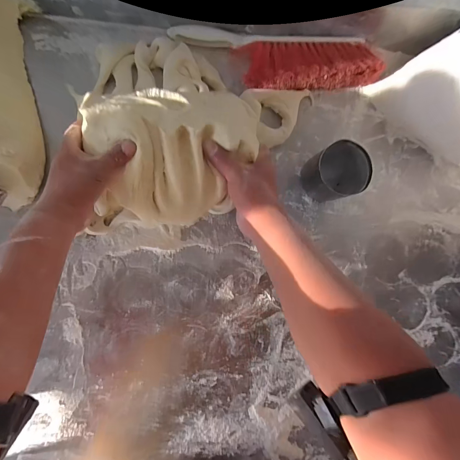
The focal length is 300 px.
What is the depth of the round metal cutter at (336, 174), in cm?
46.6
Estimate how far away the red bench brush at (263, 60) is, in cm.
47.2
